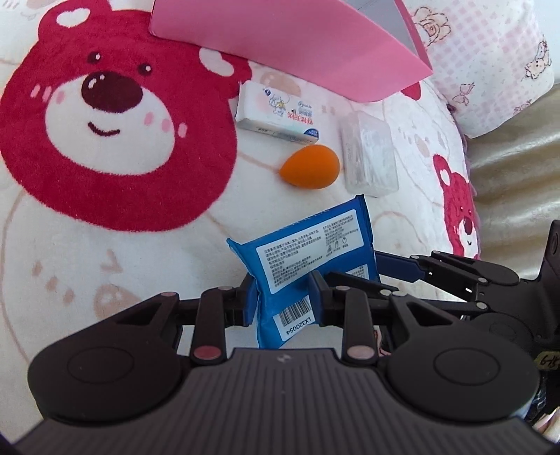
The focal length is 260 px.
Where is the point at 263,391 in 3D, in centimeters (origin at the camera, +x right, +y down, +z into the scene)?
(-0.4, 3.9, 4.8)

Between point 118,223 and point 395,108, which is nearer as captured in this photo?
point 118,223

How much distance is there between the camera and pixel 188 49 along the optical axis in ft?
0.660

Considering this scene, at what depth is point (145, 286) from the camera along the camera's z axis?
5.89 inches

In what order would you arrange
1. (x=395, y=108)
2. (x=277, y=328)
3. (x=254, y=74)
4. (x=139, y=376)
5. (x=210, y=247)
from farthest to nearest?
(x=395, y=108), (x=254, y=74), (x=210, y=247), (x=277, y=328), (x=139, y=376)

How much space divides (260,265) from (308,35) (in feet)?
0.669

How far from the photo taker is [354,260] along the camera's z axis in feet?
0.537

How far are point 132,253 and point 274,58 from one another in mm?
222

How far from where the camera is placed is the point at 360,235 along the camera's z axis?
0.534 ft

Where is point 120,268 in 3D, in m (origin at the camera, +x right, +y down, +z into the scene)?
(-0.104, 0.034, 0.143)

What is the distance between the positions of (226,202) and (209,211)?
1.6 cm

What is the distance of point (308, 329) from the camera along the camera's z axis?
0.676 ft

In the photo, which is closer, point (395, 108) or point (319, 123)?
point (319, 123)

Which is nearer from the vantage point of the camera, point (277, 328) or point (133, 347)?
point (133, 347)

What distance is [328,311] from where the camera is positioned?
0.321ft

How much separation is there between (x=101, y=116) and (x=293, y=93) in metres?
0.191

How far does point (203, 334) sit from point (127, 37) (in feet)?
0.829

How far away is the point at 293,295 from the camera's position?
0.471 ft

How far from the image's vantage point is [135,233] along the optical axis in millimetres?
155

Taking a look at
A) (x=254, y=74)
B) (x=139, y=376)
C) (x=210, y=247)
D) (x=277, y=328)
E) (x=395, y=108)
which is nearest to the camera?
(x=139, y=376)

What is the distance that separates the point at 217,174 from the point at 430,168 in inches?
13.94

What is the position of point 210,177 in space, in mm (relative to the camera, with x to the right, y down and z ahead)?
(-55, -30, 193)

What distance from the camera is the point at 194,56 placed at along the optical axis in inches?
8.02
